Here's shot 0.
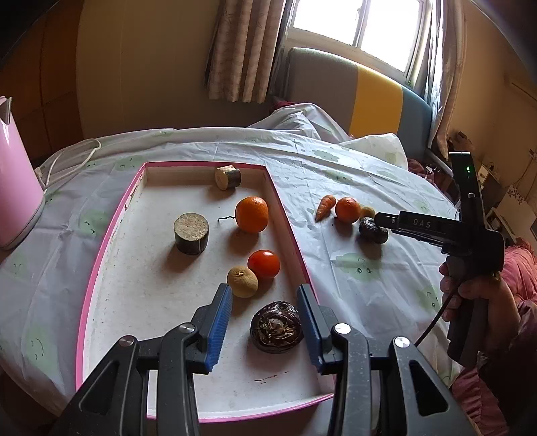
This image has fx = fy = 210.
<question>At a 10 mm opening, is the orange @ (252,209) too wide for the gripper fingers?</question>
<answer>Yes.</answer>
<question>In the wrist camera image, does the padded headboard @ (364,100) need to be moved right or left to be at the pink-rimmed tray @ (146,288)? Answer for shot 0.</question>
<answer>Left.</answer>
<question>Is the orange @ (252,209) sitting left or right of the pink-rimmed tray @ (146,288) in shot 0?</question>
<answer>Right.</answer>
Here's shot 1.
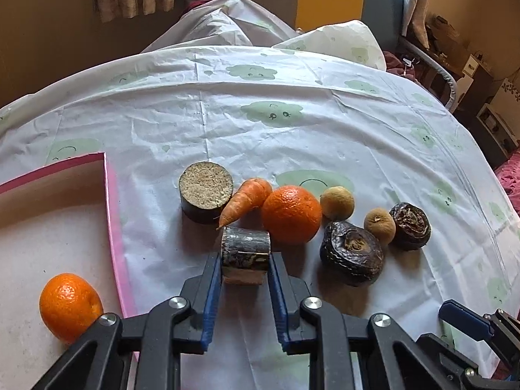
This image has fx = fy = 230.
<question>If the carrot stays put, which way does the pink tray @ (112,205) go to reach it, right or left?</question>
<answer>Right.</answer>
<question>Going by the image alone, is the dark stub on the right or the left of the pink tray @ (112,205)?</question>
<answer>Right.</answer>
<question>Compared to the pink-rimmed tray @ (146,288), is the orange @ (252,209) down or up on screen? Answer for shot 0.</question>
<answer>Up.</answer>
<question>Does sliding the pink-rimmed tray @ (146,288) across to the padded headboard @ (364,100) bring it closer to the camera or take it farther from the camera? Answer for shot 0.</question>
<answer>Farther.</answer>
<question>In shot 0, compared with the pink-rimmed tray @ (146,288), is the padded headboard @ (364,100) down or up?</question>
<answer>Up.</answer>
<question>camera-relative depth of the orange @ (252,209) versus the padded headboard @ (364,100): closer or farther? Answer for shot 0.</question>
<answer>Closer.</answer>
